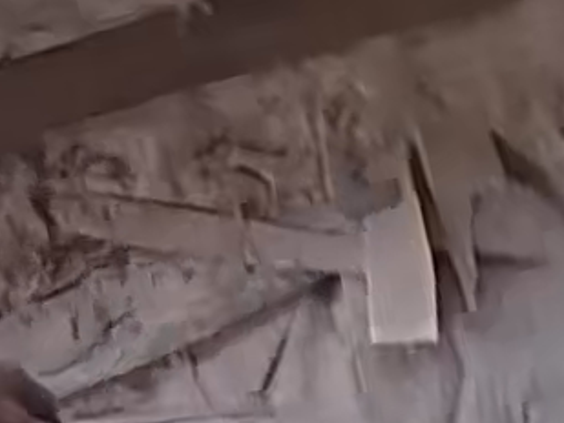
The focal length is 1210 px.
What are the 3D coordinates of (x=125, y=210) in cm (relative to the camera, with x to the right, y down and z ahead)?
(-21.1, -0.1, 161.4)

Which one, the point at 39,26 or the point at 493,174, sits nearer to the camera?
the point at 39,26

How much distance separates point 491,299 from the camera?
1.599 m

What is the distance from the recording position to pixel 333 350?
5.085 feet

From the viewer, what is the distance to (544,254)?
1.624 meters

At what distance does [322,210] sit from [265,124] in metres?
0.142

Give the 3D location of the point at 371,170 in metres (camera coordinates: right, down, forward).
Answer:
(0.118, -0.054, 1.620)

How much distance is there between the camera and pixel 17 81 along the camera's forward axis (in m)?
1.461

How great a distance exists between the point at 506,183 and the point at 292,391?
40.6 cm

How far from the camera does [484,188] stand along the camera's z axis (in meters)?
1.642

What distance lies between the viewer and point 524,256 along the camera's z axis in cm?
162.5

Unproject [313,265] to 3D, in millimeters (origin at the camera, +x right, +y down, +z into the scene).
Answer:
(40, 70, 1571)

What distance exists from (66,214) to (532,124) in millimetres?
636

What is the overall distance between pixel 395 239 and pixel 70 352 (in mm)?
449

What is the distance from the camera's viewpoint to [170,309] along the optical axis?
60.83 inches

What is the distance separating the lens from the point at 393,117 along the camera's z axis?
1636mm

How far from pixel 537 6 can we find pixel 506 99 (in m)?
0.127

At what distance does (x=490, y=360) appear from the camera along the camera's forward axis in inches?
61.36

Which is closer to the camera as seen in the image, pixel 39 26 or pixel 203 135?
pixel 39 26

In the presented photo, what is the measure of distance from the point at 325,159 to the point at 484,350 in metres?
0.325

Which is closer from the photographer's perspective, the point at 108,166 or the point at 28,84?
the point at 28,84
